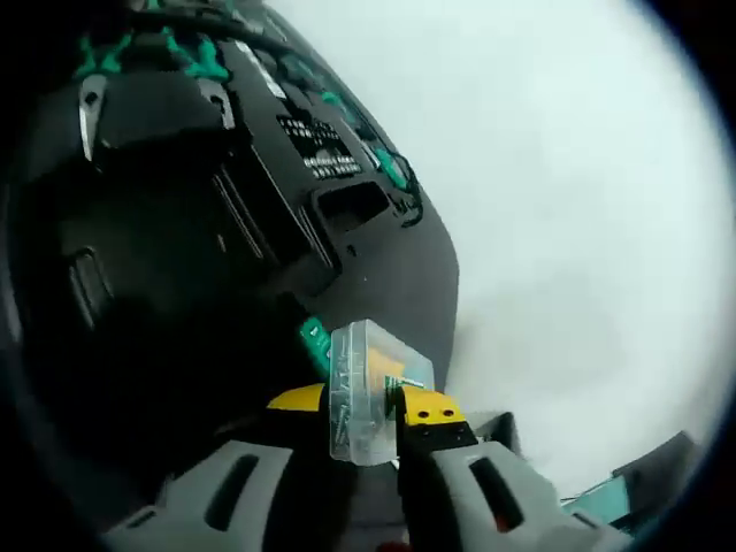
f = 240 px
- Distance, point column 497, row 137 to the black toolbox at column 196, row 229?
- around 24 in
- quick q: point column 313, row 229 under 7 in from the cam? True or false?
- true
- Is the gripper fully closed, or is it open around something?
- Partly open, around a clear box
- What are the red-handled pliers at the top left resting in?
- The handles of the tools at the top left are green, not red, and they sit in the black case.
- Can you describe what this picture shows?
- A gripper with yellow-tipped fingers holds a small clear plastic box of screws beside a black tool case with green-handled tools, against a whitish surface.
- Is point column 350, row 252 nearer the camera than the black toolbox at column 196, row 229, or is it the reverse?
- the black toolbox at column 196, row 229
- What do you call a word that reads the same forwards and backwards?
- A palindrome
